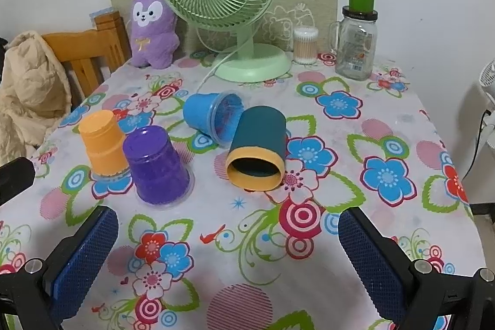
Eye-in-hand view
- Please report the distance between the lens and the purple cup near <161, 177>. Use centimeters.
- 27.9 cm
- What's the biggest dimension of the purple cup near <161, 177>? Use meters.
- 0.093 m
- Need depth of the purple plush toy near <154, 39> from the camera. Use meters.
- 0.581 m
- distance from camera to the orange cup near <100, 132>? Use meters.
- 0.309 m
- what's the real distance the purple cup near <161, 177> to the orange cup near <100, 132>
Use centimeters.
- 10.5 cm
